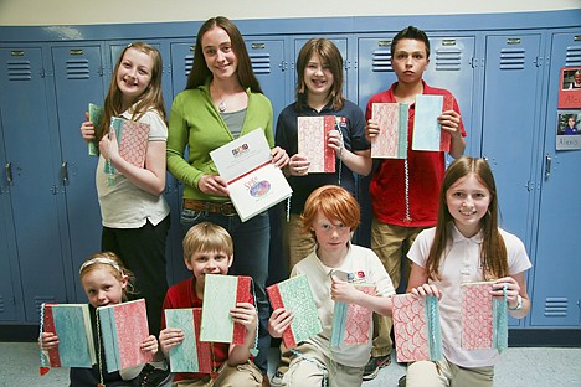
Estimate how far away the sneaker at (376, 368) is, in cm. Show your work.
Edges: (362, 380), (389, 354)
Real size across the line of sight ≈ 21.2 cm
Apparent size = √((389 − 362)² + (380 − 354)²) = 37 px
Focal length ≈ 460 px
Depth = focal length × real size / apparent size = 460 × 21.2 / 37 = 263.6 cm
